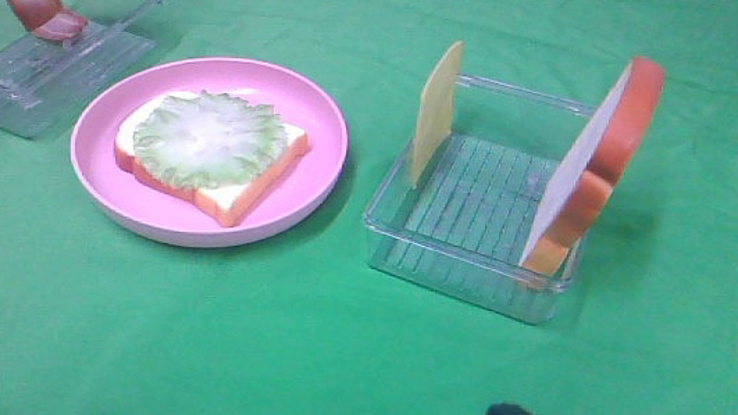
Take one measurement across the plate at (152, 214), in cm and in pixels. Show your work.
Actual size ≈ 20.1 cm
Edge pixels: (71, 151), (345, 151)
Apparent size = 345 − 71 = 274 px
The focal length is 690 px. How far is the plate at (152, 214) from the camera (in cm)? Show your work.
Distance from the camera = focal length × actual size / apparent size = 690 × 20.1 / 274 = 50.6 cm
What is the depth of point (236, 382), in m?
0.410
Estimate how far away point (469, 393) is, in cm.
40.8
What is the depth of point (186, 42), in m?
0.659
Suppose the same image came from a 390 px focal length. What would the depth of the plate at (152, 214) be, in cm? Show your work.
Distance from the camera = focal length × actual size / apparent size = 390 × 20.1 / 274 = 28.6 cm
